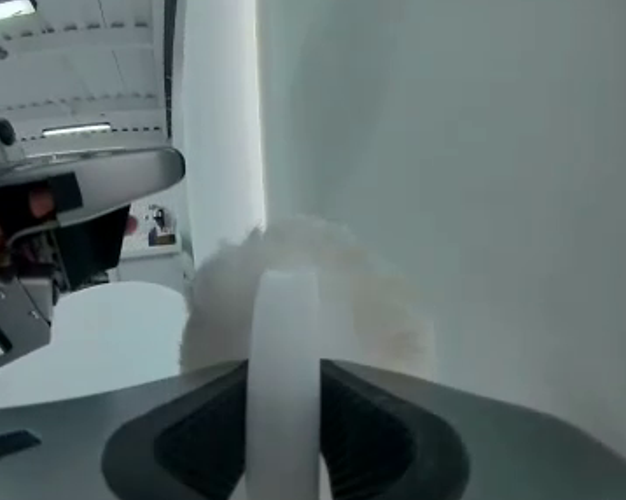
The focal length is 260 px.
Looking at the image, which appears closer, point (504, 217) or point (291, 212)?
point (504, 217)

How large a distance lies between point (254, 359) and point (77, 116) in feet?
14.626

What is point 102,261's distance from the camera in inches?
5.64

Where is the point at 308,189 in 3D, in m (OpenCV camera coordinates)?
(-0.007, -0.103, 0.445)

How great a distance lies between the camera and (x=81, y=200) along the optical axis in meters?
0.094

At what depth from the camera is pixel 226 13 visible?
531 millimetres

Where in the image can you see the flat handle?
(280, 418)

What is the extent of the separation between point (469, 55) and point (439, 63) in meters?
0.030

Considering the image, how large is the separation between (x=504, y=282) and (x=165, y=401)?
21.2 centimetres

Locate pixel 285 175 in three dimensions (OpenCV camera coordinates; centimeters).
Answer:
(-5.5, -15.3, 52.8)

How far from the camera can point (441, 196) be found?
0.215 meters

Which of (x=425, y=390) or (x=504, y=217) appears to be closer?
(x=425, y=390)

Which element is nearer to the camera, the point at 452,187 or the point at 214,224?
the point at 452,187

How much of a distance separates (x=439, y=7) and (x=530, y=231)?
19.7 cm

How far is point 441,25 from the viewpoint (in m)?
0.169

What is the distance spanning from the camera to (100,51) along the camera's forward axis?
1.656 m

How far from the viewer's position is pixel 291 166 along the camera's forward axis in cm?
49.7

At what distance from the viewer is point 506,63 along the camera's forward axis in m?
0.137
